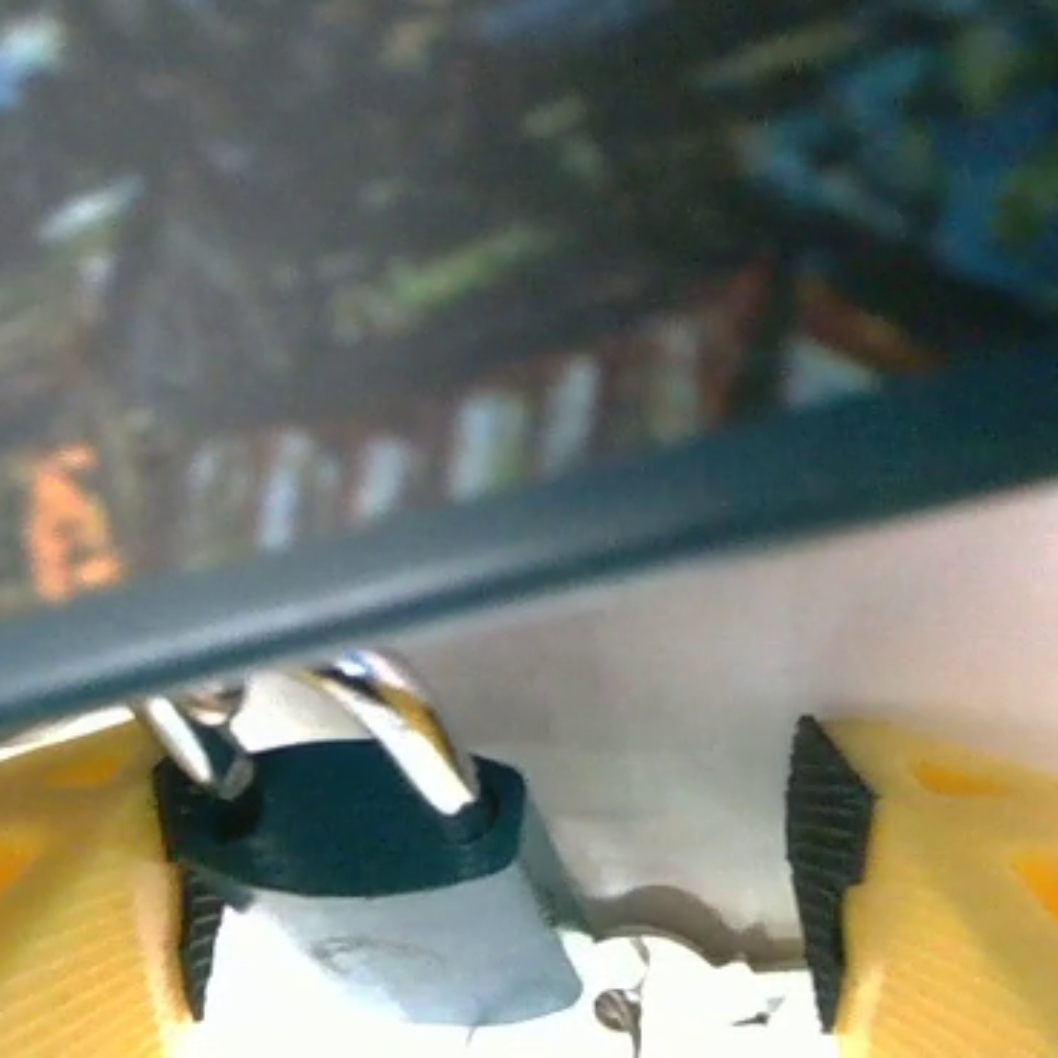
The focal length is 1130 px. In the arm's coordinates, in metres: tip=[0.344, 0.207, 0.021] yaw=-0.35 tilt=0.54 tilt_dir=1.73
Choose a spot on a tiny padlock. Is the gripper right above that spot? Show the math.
Tiny padlock: pixel (352, 863)
Where the gripper would land: (513, 771)
Gap right in the picture ≈ -0.006 m
Gap up in the picture ≈ -0.001 m
Picture right, in the arm's axes = (cos(yaw), sin(yaw)) = (cos(-0.35), sin(-0.35)) = (0.939, -0.343)
Picture up, in the arm's axes = (-sin(yaw), cos(yaw)) = (0.343, 0.939)
Move = gap right × picture right + gap up × picture up = -0.006 × (0.939, -0.343) + (-0.001) × (0.343, 0.939) = (-0.006, 0.001) m
Goal = tip + move = (0.344, 0.207) + (-0.006, 0.001) = (0.338, 0.208) m
Distance to move = √((-0.006)² + 0.001²) = 0.006 m
Lined up (within 0.02 m)? 0.006 < 0.02, so yes
